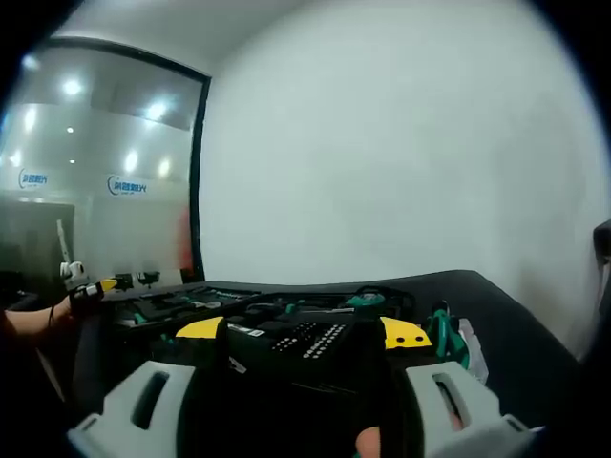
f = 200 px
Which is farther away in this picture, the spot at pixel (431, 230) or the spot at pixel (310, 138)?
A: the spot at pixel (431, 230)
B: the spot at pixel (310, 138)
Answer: B
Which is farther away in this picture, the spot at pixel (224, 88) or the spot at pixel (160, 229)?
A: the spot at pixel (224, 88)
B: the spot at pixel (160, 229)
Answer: A
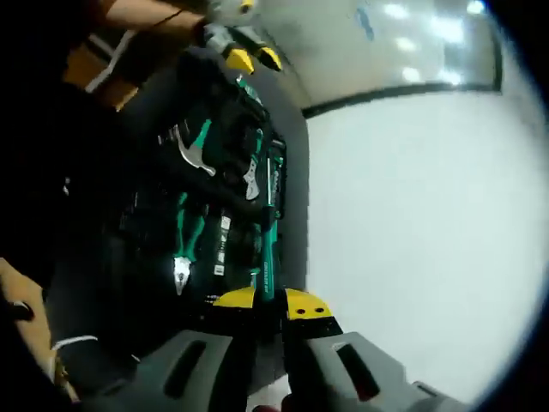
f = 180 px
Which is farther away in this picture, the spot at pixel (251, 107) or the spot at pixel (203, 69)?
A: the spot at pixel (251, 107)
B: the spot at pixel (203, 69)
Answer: A
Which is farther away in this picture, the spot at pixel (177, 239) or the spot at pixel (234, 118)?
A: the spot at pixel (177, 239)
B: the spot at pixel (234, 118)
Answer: B
